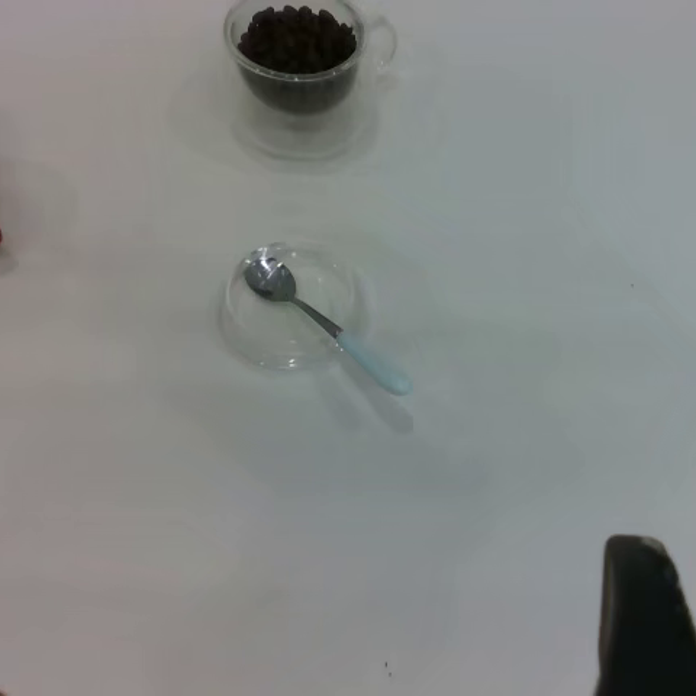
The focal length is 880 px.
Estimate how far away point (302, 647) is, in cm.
43.7
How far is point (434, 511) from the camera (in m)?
0.479
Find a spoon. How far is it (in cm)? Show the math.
Position in the image: (271, 279)
Opposite edges: (250, 264), (410, 384)
Apparent size = √((410 - 250)² + (384 - 264)²) = 200 px
Actual size ≈ 12.4 cm
Distance = focal length · actual size / apparent size = 880 · 12.4 / 200 = 54.6 cm
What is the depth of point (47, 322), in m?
0.514
